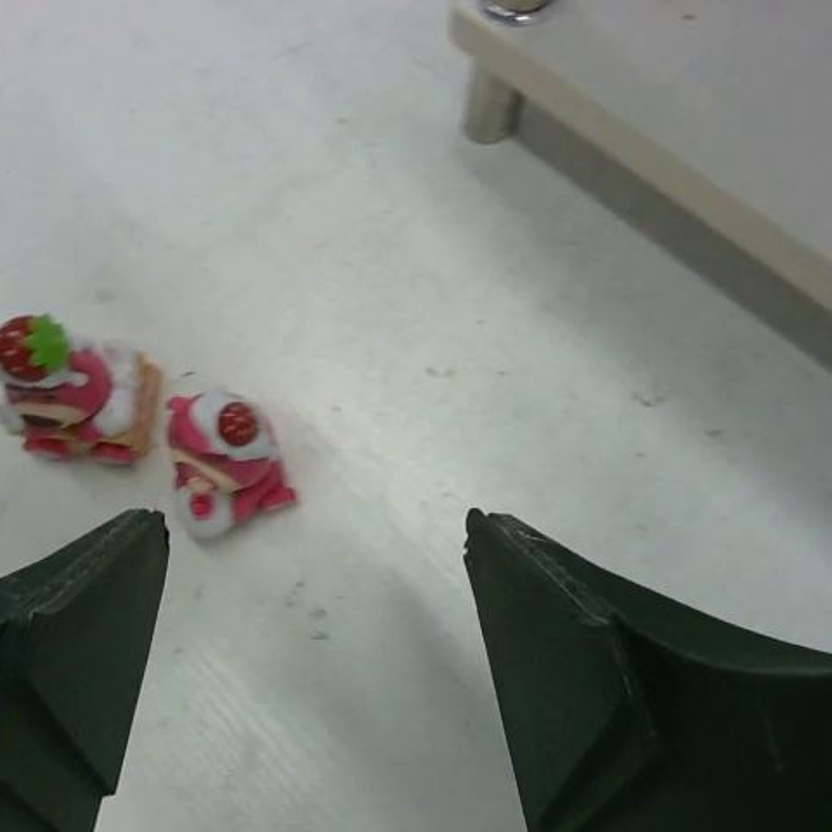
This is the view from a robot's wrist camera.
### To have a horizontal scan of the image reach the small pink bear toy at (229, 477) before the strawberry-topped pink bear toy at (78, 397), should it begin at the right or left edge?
right

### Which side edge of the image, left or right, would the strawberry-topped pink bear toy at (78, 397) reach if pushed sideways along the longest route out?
right

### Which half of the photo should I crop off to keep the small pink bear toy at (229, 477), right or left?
right

